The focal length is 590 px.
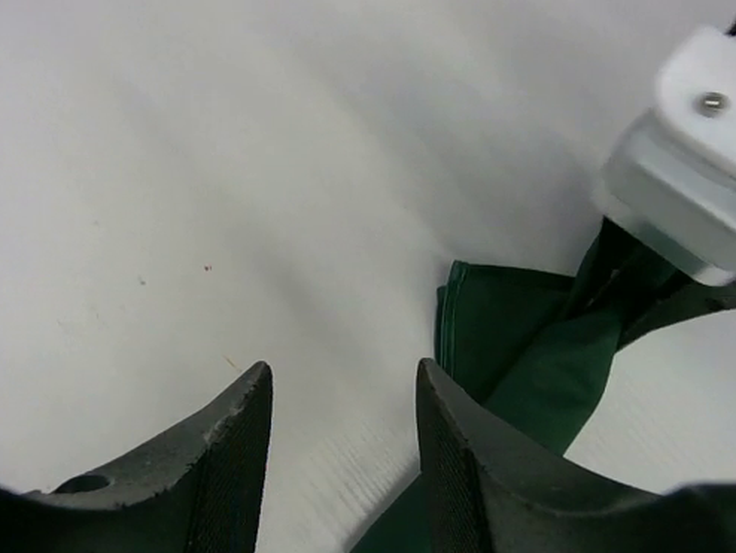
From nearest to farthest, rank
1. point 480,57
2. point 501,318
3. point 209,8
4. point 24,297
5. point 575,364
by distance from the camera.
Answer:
point 24,297, point 575,364, point 501,318, point 209,8, point 480,57

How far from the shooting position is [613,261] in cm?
28.2

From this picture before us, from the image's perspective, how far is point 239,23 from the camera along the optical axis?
0.328m

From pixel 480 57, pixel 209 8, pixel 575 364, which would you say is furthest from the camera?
pixel 480 57

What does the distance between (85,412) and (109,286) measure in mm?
55

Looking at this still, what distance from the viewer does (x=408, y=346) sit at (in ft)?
0.918

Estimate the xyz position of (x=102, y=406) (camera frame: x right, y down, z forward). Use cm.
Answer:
(-10.9, 5.3, 23.3)

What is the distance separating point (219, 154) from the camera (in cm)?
29.2

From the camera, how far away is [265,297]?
270 millimetres

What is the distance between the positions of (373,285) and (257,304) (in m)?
0.058

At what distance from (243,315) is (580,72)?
0.274m

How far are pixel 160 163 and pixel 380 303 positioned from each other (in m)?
0.127

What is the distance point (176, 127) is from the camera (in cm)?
29.2

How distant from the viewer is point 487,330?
292 mm

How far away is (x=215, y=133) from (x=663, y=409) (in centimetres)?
27.1

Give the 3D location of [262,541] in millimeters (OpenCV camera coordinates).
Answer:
(-42, 107, 230)

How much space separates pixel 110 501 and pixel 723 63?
0.157m

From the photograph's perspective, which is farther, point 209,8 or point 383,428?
point 209,8

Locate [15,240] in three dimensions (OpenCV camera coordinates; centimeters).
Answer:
(-15.4, -1.6, 24.9)

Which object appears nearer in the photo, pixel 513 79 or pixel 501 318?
pixel 501 318

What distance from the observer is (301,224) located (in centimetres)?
29.0

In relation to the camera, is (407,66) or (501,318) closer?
(501,318)

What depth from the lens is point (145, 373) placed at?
242 mm
